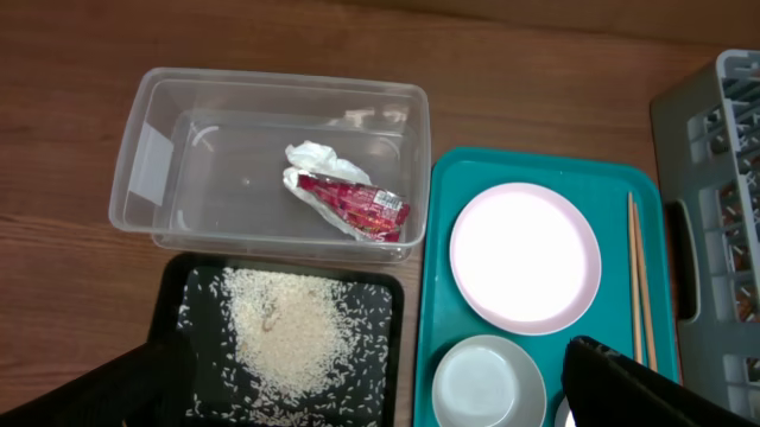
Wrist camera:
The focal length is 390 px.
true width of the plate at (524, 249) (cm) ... 18.7
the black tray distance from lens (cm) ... 46.4
